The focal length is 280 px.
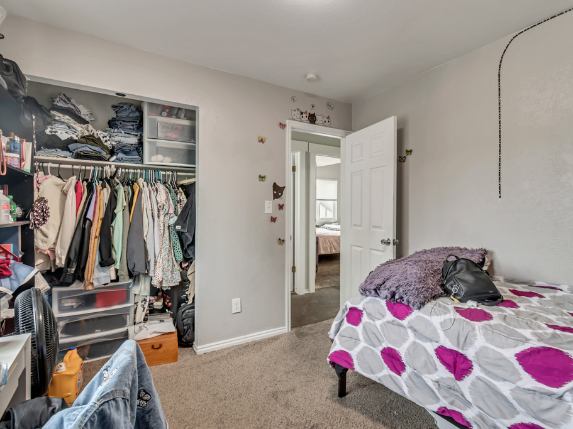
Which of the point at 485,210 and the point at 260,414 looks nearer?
the point at 260,414

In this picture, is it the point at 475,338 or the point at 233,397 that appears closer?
the point at 475,338

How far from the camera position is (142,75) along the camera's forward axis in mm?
2019

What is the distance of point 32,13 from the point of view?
1616 millimetres

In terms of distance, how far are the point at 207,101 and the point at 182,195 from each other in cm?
81

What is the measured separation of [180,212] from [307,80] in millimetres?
1577

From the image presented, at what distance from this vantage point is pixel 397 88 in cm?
260

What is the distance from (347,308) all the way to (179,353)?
148 centimetres

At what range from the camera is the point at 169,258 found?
91.8 inches

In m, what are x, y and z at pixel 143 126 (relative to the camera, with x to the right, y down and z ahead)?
(-1.23, -0.76, 2.39)

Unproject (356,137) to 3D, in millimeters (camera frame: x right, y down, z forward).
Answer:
(696, -761, 2807)

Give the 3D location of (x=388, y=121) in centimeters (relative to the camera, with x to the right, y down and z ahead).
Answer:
(87, -80, 243)

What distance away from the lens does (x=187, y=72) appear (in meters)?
2.18

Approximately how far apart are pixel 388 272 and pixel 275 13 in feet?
5.43

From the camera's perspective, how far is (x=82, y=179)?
2212 millimetres

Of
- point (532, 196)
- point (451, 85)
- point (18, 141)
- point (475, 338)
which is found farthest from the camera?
point (451, 85)

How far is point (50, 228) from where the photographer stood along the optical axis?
1988mm

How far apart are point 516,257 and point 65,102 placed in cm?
339

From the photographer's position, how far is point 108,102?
247 cm

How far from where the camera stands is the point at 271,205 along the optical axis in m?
2.56

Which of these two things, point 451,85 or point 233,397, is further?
point 451,85

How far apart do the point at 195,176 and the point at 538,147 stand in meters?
2.36

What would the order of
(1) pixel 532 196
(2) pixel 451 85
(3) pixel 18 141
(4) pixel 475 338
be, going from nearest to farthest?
(4) pixel 475 338, (3) pixel 18 141, (1) pixel 532 196, (2) pixel 451 85
